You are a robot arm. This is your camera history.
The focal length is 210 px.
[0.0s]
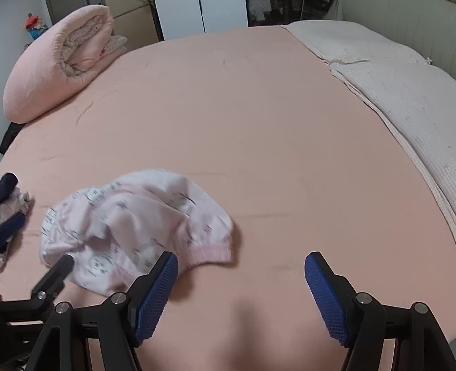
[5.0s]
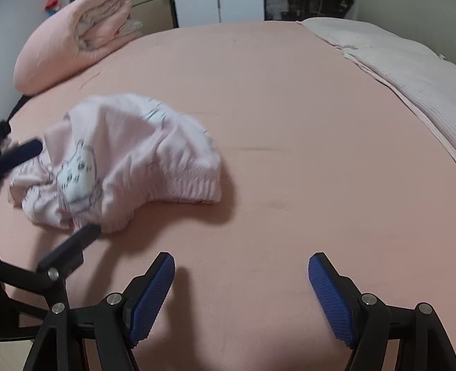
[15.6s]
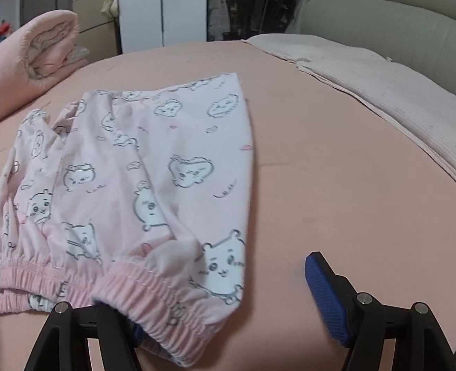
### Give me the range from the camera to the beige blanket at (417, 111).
About 9.7 inches.

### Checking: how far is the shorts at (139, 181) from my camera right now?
It's roughly 6.3 inches from the lens.

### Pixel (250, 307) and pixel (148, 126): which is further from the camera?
The farther one is pixel (148, 126).

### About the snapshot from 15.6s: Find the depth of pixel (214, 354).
It's 3.1 inches away.

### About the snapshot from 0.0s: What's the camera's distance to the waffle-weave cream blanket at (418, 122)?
Around 10.4 inches.

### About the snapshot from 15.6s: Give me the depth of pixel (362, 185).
It's roughly 6.6 inches from the lens.

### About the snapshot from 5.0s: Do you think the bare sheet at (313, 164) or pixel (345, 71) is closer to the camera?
The bare sheet at (313, 164), by the look of it.

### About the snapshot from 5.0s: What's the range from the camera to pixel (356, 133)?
Depth: 8.2 inches.

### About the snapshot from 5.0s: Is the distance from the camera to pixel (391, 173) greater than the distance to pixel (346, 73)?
no

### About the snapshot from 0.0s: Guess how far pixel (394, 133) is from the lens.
Estimated at 11.9 inches.

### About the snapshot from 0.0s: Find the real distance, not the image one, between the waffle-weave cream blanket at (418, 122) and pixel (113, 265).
20.4 inches or so.

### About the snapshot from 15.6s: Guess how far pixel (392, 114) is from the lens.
Roughly 11.3 inches.

